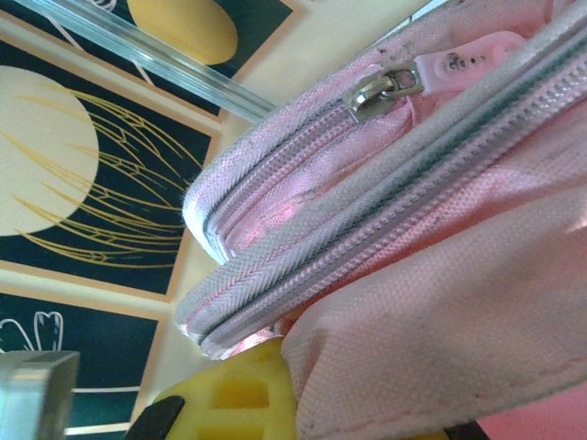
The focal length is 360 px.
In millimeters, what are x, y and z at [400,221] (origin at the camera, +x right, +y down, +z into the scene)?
(21, -1, 72)

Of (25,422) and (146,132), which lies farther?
(146,132)

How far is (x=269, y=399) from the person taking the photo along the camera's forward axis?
63mm

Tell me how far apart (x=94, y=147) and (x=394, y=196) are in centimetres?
62.8

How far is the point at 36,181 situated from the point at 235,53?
376 millimetres

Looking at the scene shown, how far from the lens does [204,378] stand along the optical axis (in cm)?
7.0

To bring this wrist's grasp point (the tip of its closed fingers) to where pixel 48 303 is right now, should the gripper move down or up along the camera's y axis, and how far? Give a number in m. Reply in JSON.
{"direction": "down", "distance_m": 0.083}

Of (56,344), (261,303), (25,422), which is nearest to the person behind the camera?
(261,303)

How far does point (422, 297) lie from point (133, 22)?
0.70 metres

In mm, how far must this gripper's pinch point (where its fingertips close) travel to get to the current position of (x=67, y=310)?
567

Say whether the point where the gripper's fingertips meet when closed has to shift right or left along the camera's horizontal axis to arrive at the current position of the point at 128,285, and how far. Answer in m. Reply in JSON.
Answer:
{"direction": "left", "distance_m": 0.270}

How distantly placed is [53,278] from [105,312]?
0.297 ft

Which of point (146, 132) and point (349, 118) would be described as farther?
point (146, 132)

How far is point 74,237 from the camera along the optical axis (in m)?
0.55

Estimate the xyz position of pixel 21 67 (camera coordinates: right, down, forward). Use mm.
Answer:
(-409, -236, 540)

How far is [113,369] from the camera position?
1.838 feet

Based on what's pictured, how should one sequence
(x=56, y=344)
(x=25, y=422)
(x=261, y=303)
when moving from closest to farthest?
(x=261, y=303) → (x=25, y=422) → (x=56, y=344)

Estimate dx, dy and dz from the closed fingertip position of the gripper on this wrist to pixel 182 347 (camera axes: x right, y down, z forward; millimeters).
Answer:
(-192, 179, 529)

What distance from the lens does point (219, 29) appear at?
0.58m

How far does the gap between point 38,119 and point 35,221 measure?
0.16 m

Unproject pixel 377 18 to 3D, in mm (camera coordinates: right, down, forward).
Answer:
(117, -284, 498)

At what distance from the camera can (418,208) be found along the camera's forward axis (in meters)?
0.07

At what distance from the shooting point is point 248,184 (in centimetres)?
9.3

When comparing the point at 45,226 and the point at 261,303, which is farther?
the point at 45,226

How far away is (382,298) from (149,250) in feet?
1.99

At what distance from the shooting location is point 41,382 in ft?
0.36

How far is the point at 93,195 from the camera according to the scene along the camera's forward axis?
1.884 ft
